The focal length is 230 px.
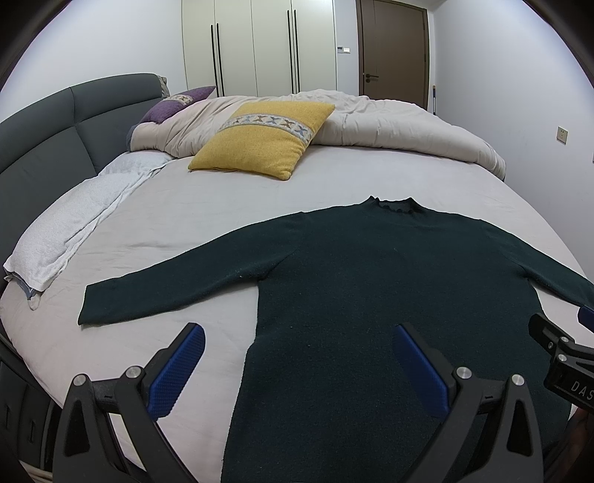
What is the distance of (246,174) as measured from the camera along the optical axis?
622 millimetres

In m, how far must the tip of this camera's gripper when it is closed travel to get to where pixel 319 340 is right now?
0.102

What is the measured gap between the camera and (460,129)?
2.294 feet

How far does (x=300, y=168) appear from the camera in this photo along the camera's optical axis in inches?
24.57

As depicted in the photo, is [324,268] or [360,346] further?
[324,268]

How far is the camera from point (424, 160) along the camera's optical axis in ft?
2.218

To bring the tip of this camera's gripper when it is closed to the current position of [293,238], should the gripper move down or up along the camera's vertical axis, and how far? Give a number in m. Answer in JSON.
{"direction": "up", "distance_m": 0.062}

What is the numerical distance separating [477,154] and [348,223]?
2.650 feet

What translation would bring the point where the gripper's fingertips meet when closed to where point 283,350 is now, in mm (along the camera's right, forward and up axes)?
(-13, 79, -59)

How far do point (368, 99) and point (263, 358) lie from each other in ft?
4.250

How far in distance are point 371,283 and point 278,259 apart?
0.131 meters

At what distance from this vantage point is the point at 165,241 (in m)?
0.401

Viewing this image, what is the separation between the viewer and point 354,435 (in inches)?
5.59

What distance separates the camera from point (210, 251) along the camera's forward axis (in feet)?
1.116

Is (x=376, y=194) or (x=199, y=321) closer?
(x=199, y=321)

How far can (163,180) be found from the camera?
2.242ft

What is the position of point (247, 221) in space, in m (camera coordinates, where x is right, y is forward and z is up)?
(-0.098, 0.431, 0.067)

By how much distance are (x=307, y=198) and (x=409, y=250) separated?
0.253 m

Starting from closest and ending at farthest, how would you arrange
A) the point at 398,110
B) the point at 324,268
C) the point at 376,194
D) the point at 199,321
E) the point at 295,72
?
the point at 199,321 → the point at 324,268 → the point at 376,194 → the point at 398,110 → the point at 295,72

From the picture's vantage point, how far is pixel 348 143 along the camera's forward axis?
0.776m

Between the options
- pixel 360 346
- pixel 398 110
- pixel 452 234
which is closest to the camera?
pixel 360 346

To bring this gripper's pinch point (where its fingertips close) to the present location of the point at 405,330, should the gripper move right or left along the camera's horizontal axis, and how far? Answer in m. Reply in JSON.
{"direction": "right", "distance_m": 0.053}

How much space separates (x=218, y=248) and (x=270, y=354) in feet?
0.649

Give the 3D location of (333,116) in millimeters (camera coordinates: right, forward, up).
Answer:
(135, 741, 527)

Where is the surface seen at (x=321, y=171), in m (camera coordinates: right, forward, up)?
(0.067, 0.601, 0.234)

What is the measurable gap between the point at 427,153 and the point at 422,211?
0.527 m

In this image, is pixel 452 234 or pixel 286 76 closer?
pixel 452 234
